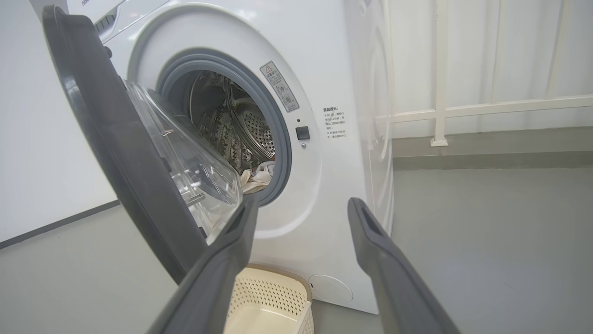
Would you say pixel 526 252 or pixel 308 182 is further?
pixel 526 252

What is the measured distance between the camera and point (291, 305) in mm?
593

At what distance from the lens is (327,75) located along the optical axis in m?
0.31

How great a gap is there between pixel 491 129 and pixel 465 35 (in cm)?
47.9

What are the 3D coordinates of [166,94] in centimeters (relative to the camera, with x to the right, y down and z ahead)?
(-26.9, -18.9, 47.6)

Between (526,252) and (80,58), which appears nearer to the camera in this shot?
(80,58)

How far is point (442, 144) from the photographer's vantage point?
1.12 m

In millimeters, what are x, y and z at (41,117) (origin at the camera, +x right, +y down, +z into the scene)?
(-1366, -367, 1171)

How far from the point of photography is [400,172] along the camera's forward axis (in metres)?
1.14

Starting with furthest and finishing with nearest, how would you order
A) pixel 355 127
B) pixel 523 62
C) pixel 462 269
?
pixel 523 62 > pixel 462 269 > pixel 355 127

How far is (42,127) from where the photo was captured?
1186mm

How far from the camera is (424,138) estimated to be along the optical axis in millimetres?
1231

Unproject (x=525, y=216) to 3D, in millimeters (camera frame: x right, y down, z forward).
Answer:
(748, 103, 703)

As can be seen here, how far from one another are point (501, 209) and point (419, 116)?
1.885 feet

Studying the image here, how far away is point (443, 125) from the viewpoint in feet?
3.64

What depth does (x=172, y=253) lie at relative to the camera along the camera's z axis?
209 mm

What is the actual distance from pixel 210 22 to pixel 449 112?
113.2cm

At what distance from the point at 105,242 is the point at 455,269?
61.33 inches

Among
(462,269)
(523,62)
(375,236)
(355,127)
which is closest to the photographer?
(375,236)

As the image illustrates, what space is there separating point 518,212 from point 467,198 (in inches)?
6.28

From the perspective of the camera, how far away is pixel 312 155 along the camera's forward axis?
0.40 m

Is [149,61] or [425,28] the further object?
[425,28]

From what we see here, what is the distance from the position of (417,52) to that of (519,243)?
906mm
